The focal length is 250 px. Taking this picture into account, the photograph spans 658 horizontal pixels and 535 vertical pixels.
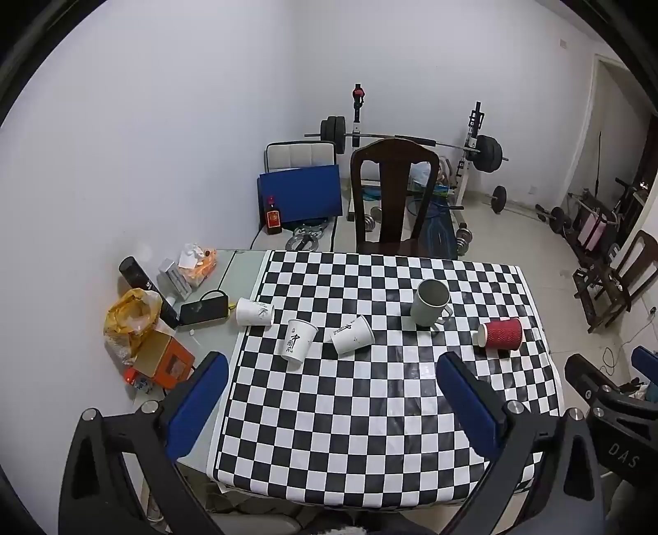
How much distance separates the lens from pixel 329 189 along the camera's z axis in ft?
4.43

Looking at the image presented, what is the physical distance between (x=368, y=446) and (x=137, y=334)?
56.2 centimetres

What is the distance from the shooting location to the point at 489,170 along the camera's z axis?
1.69 m

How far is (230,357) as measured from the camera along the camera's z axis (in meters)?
0.60

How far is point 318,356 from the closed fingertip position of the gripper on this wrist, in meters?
0.49

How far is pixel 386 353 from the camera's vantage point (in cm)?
59.3

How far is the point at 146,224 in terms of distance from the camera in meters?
0.56

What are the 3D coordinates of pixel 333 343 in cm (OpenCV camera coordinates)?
(0.5, 14.7, 56.6)

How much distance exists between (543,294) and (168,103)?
8.408ft

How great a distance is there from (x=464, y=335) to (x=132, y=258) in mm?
879

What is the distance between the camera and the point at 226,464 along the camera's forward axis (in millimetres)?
412

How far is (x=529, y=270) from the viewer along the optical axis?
1717 millimetres

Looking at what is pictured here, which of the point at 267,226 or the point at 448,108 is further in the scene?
the point at 448,108

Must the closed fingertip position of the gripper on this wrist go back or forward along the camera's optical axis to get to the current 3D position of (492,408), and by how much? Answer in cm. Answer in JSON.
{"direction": "back", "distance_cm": 6.1}

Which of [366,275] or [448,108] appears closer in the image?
[366,275]

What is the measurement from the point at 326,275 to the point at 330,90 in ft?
6.19

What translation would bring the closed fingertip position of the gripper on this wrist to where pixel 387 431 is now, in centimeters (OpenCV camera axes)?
(12.2, 29.6, 33.7)

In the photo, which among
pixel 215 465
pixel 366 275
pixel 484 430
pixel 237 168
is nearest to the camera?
pixel 484 430

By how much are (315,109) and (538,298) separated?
8.157 ft

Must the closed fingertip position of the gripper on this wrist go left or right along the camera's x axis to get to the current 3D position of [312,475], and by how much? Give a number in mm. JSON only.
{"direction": "left", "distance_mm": 38}

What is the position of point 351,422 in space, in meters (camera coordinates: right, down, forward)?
(0.045, 0.313, 0.487)

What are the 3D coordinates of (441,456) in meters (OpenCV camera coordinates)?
(0.240, 0.387, 0.413)

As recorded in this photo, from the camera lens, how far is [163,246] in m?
0.65

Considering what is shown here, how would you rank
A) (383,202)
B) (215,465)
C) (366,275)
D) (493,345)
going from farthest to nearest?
(383,202)
(366,275)
(493,345)
(215,465)

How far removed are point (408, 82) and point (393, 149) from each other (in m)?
1.28

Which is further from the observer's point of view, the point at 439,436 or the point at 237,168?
the point at 237,168

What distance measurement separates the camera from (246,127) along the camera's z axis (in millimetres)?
1040
